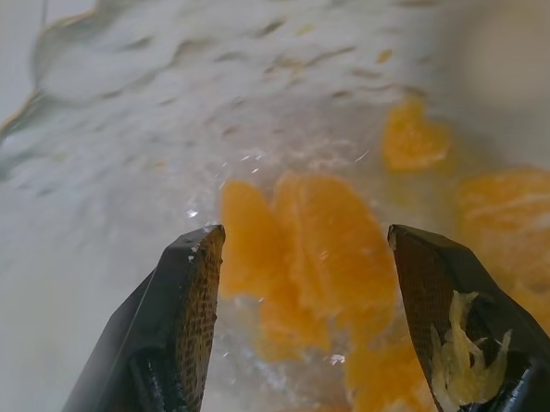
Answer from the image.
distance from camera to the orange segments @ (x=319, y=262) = 10.1 cm
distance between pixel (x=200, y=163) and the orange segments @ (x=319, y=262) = 5.2 cm
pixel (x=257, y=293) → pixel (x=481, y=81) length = 8.6 cm
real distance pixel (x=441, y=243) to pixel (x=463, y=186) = 2.2 cm
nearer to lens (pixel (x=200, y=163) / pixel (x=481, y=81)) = Pixel (x=481, y=81)
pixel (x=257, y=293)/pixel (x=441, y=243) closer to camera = Pixel (x=441, y=243)
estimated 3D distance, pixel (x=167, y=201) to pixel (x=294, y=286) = 5.5 cm
